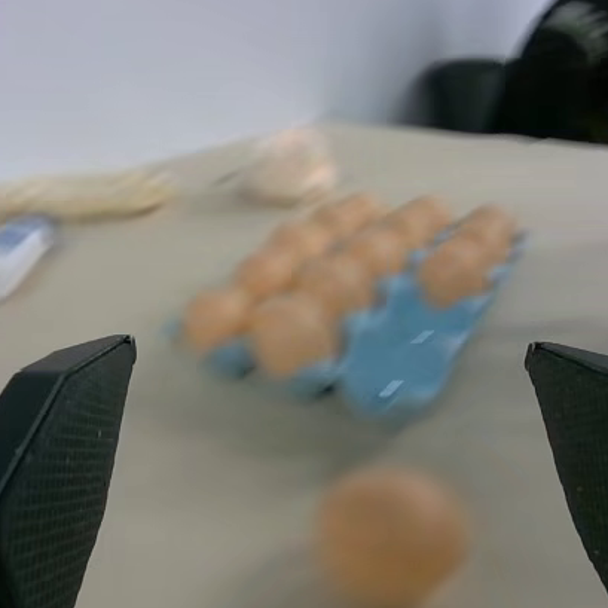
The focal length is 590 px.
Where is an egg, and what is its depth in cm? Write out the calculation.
Location: (293, 335)
Edges: (252, 350), (327, 316)
Span in pixels = sqrt((327 - 252)^2 + (350 - 316)^2) = 82 px
Real span ≈ 3.6 cm
Distance from the camera = focal length * real span / span in pixels = 590 * 3.6 / 82 = 25.9 cm
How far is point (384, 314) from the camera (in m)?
0.284
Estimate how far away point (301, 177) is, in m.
0.579
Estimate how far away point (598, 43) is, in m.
1.035
